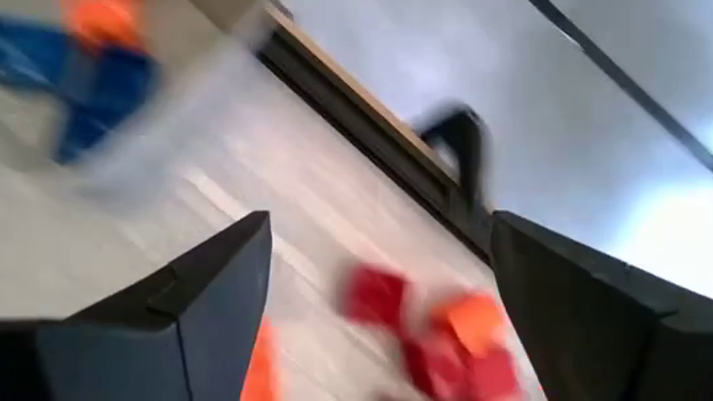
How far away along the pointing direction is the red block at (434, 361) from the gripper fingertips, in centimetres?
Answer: It's 8.2cm.
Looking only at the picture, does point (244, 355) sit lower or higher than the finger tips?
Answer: In the picture, point (244, 355) appears lower than the finger tips.
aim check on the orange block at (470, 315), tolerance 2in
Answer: No
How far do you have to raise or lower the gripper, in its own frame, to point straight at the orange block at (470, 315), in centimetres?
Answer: Move 11.0cm down.
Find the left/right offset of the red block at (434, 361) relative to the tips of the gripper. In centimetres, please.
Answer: Just about 4.2cm to the right.
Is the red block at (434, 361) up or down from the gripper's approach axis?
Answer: Shift down.
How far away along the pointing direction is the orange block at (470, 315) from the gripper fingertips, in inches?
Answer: Still 3.9in.
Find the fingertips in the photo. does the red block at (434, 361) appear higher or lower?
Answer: The red block at (434, 361) is lower in the photo.
